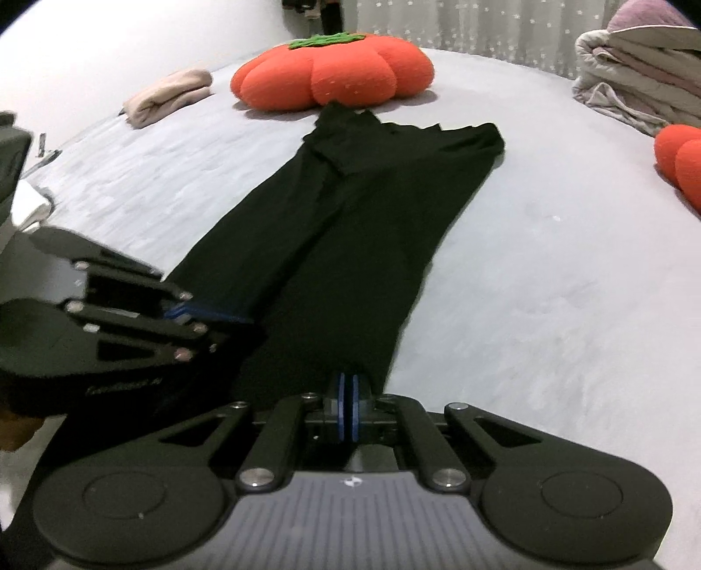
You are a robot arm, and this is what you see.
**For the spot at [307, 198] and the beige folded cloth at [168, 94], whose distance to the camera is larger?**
The beige folded cloth at [168, 94].

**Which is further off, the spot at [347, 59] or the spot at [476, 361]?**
The spot at [347, 59].

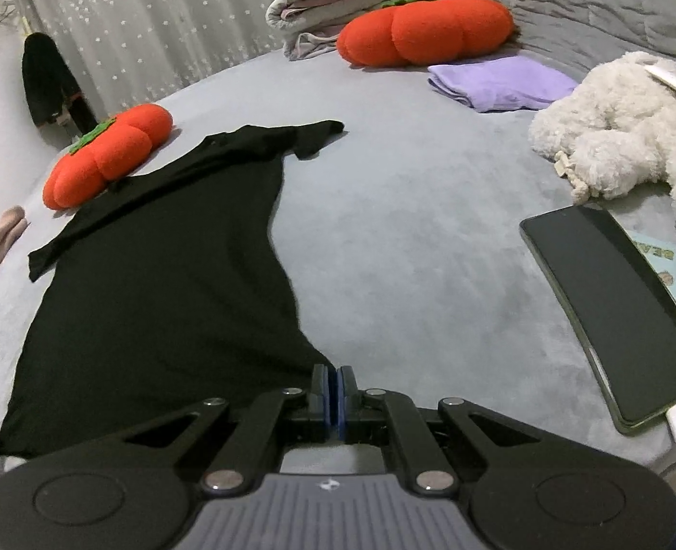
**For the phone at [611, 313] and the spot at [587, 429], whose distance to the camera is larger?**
The phone at [611, 313].

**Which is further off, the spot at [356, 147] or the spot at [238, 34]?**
The spot at [238, 34].

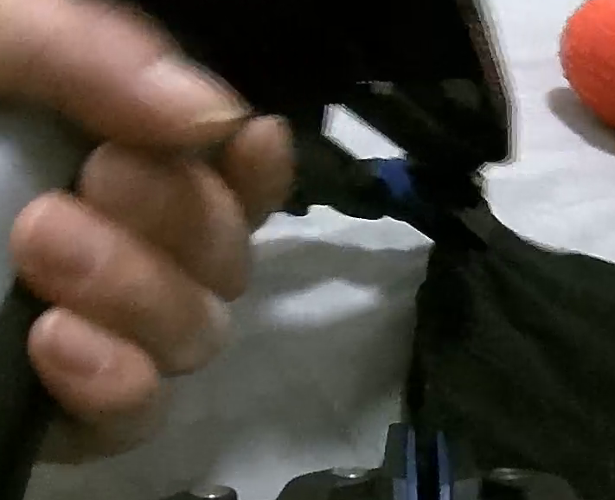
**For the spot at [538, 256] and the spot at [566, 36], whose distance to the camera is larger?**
The spot at [566, 36].

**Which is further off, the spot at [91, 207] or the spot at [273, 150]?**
The spot at [273, 150].

